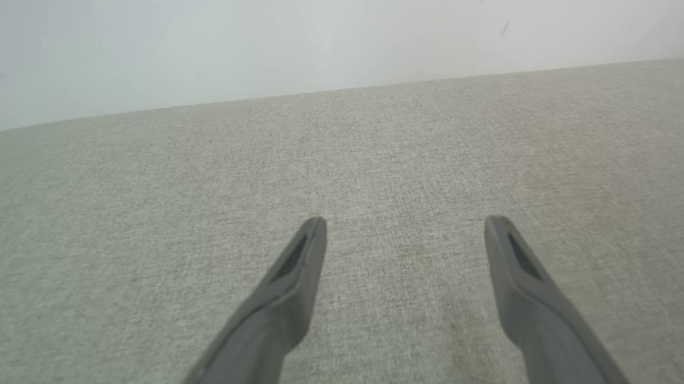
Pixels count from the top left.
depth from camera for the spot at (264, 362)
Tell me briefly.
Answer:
Measured from the camera, the spot at (264, 362) is 7.5 cm away.
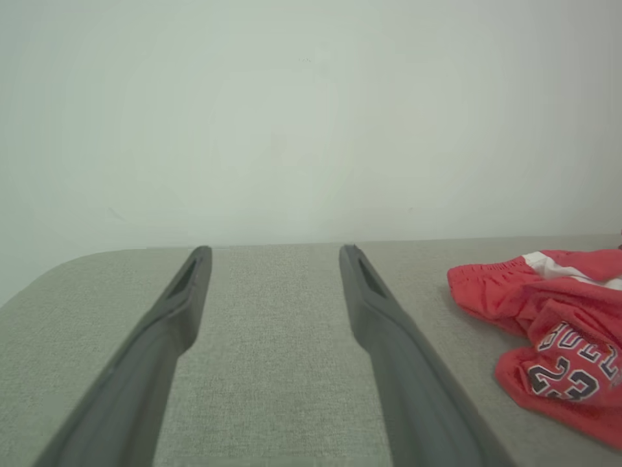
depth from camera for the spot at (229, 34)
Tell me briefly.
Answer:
Measured from the camera, the spot at (229, 34) is 50.5 cm away.
